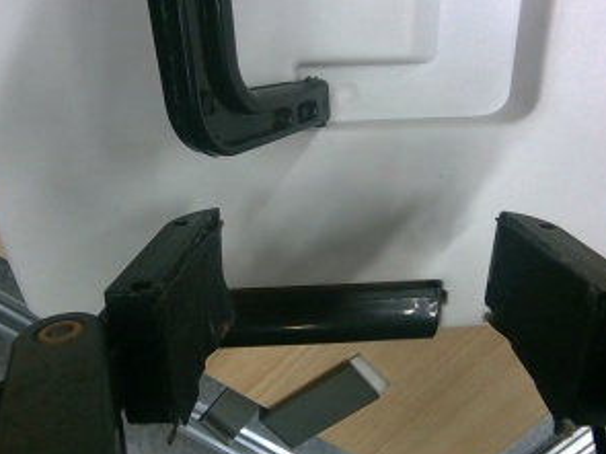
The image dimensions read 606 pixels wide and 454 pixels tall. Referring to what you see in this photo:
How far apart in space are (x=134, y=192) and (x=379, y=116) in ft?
0.214

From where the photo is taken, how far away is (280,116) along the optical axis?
0.301 ft

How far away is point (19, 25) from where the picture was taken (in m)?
0.102

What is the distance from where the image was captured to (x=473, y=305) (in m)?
0.129

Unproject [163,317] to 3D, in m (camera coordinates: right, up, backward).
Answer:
(-0.021, -0.014, -0.068)

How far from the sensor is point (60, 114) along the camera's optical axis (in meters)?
0.110

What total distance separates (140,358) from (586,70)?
0.116 meters

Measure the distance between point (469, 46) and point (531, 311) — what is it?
0.064 m

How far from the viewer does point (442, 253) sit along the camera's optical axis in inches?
4.83

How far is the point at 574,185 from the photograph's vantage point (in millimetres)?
115

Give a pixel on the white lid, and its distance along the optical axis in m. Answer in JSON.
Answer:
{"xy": [520, 136], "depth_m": 0.111}

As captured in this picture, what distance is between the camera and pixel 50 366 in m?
0.061

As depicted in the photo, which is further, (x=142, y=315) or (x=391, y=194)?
(x=391, y=194)

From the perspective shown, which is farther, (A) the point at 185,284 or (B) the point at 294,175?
(B) the point at 294,175

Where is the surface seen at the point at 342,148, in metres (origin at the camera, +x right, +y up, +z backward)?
(0.010, 0.020, -0.112)

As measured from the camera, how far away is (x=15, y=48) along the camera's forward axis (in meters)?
0.104

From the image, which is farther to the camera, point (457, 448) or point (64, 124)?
point (457, 448)

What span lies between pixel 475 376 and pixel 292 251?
0.331 ft
